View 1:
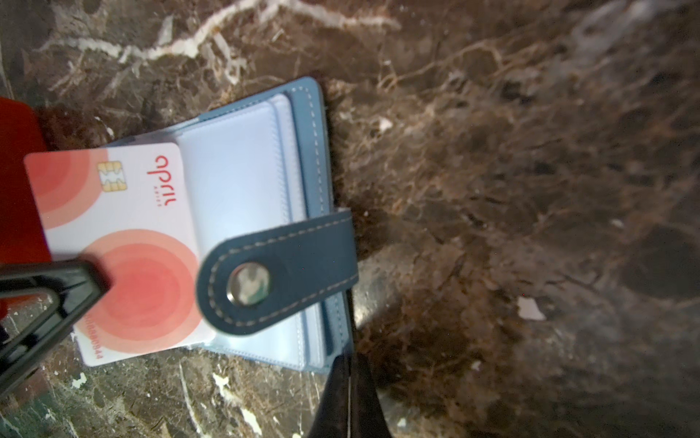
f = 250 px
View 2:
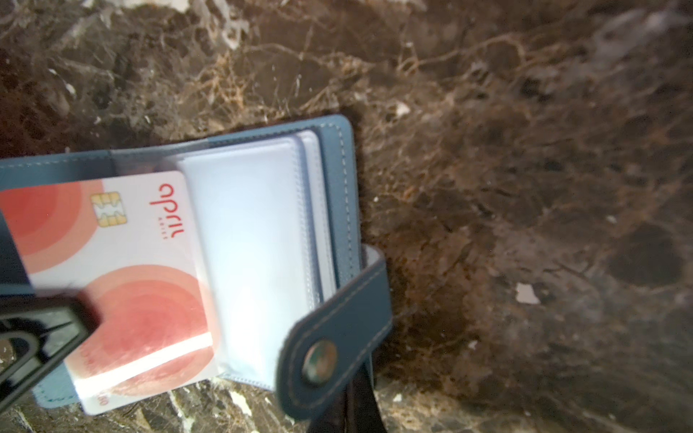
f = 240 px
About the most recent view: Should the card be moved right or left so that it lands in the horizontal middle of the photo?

Right.

